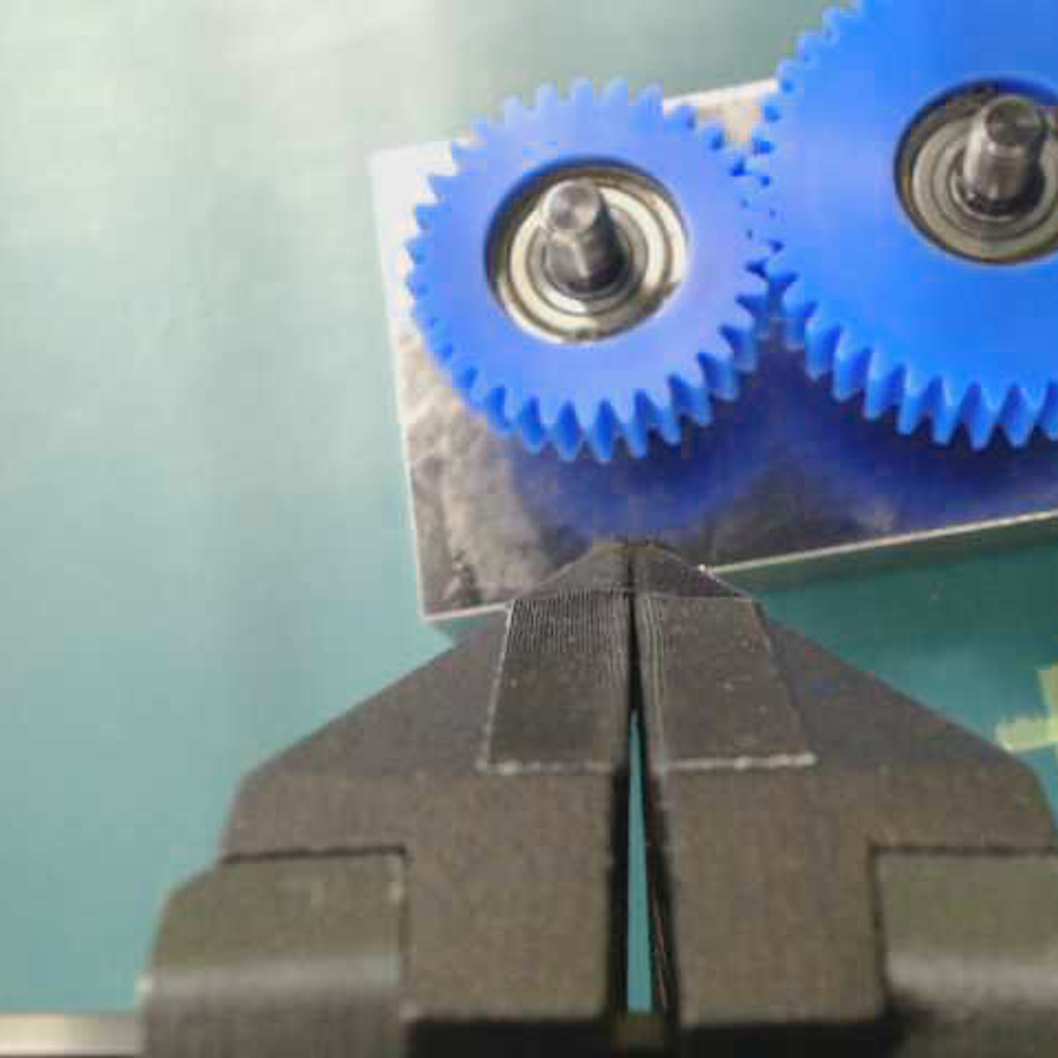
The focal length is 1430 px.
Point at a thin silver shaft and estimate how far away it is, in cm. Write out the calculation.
Position in the image: (587, 254)
Edge pixels: (560, 183), (596, 290)
Apparent size = sqrt((596 - 560)^2 + (290 - 183)^2) = 113 px
Real size: about 1.9 cm
Depth = focal length * real size / apparent size = 1430 * 1.9 / 113 = 24.0 cm
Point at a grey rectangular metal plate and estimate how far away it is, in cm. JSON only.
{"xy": [792, 490], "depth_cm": 26.6}
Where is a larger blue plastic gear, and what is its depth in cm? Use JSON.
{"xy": [1048, 342], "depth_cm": 22.6}
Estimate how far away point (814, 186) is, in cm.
23.6
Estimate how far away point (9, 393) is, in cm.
31.8
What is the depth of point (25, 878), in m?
0.291
